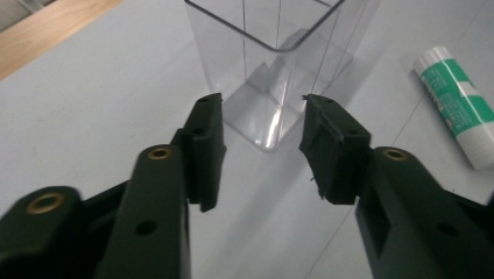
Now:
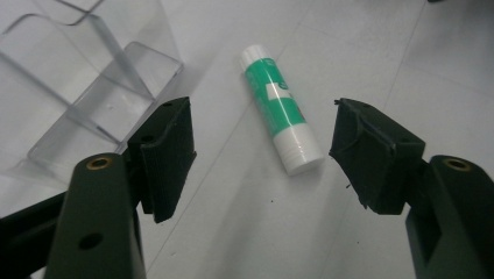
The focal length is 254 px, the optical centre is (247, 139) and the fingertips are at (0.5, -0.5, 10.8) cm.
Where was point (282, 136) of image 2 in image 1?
[473, 132]
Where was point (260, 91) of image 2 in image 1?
[448, 87]
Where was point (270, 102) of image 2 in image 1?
[461, 99]
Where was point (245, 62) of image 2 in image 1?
[428, 61]
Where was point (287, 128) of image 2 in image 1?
[478, 125]
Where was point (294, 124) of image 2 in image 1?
[486, 122]
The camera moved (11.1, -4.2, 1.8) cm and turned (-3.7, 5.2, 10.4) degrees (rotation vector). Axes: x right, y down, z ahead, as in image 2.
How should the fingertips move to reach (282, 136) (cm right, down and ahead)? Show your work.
Match in image 1: (473, 132)
Lens distortion: small
Without the rotation = (473, 132) rotated by (3.7, -5.2, -10.4) degrees = (431, 80)
Shift in x = 431 − 282 = 149 px
Pixels from centre = 431 − 247 = 184 px
Depth = (focal length × move right − pixels from centre × move ahead) / shift = (254 × 11.1 − 184 × 1.8) / 149 = (2819.4 − 331.2) / 149 = 2488.2 / 149 = 16.7 cm
Right of the camera = (x − centre x) × depth / focal length = (282 − 247) × 16.7 / 254 = 2.3 cm
Down from the camera = (y − centre y) × depth / focal length = (136 − 139) × 16.7 / 254 = -0.2 cm
From the fingertips = (right, down, depth) − fingertips = (2.3, -0.2, 16.7) − (0.5, -0.5, 10.8) = (1.8, 0.3, 5.9) cm
If I closed now, would that point be between the fingertips? no
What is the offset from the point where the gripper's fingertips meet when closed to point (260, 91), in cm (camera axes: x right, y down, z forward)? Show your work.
Match in image 1: (448, 87)
Lens distortion: small
Without the rotation = (448, 87) rotated by (3.7, -5.2, -10.4) degrees = (403, 41)
Shift in x = 403 − 260 = 143 px
Pixels from centre = 403 − 247 = 156 px
Depth = (focal length × move right − pixels from centre × move ahead) / shift = (254 × 11.1 − 156 × 1.8) / 143 = (2819.4 − 280.8) / 143 = 2538.6 / 143 = 17.8 cm
Right of the camera = (x − centre x) × depth / focal length = (260 − 247) × 17.8 / 254 = 0.9 cm
Down from the camera = (y − centre y) × depth / focal length = (91 − 139) × 17.8 / 254 = -3.4 cm
From the fingertips = (right, down, depth) − fingertips = (0.9, -3.4, 17.8) − (0.5, -0.5, 10.8) = (0.4, -2.9, 7.0) cm
If I closed now, would that point be between the fingertips? no
